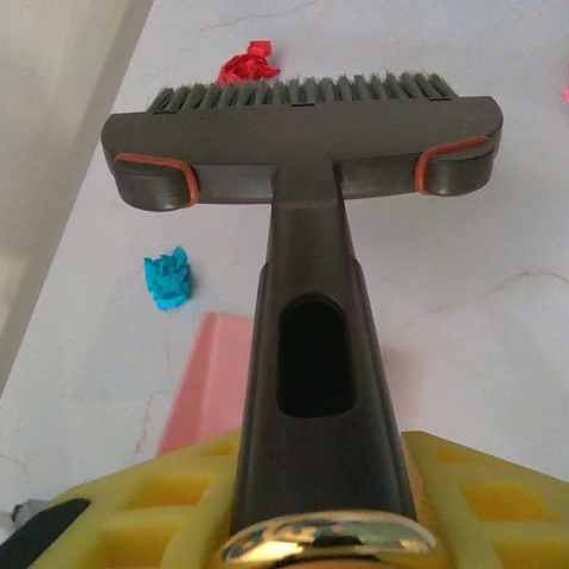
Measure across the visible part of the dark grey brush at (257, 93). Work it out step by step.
Real size ≈ 10.9 cm
Endpoints: (154, 99), (447, 84)
Size in pixels = √((447 − 154)² + (99 − 84)²) = 293 px
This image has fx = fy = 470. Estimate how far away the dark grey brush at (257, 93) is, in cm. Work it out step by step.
Depth = focal length × real size ÷ size in pixels = 470 × 10.9 ÷ 293 = 17.5 cm
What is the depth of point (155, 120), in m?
0.160
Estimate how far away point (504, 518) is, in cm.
7.1
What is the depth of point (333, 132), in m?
0.148
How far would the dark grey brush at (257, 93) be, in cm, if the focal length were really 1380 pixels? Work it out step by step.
Depth = focal length × real size ÷ size in pixels = 1380 × 10.9 ÷ 293 = 51.3 cm
